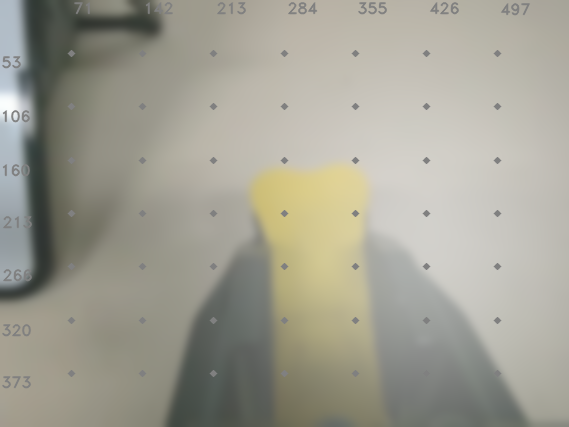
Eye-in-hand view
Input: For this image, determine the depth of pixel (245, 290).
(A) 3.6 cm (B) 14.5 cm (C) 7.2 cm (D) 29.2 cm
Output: C
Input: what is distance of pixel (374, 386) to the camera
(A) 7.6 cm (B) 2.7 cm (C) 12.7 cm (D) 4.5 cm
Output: A
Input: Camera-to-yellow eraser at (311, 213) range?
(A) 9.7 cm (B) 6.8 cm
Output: A
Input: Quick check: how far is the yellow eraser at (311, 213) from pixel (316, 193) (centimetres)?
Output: 0.6 cm
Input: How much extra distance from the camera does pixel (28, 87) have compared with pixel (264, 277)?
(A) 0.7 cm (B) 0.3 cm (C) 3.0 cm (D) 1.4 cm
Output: C
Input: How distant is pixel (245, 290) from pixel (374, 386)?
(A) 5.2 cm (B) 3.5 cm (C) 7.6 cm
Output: B
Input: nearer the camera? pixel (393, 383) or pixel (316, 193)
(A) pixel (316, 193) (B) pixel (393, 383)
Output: B
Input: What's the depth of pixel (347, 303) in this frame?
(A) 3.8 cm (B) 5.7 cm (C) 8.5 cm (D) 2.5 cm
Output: C
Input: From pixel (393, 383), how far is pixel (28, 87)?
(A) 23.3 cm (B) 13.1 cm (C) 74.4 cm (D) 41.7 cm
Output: B
